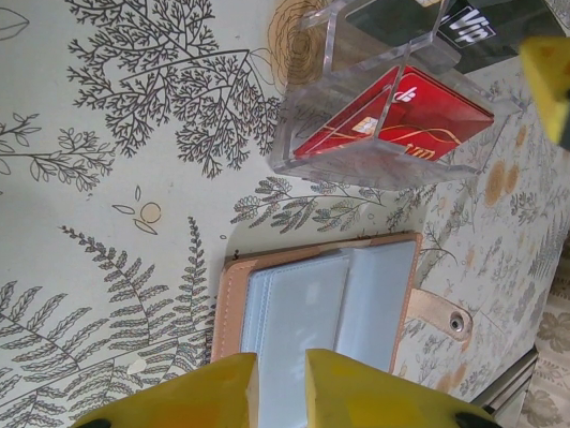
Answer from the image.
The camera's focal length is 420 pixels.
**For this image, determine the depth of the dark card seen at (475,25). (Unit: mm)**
~168 mm

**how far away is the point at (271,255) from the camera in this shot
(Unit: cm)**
~18.0 cm

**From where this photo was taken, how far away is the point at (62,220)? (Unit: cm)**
~12.0 cm

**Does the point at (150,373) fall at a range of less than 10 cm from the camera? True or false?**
False

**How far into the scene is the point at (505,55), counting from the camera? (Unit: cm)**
~19.5 cm

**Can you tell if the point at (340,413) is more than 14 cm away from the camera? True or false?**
False

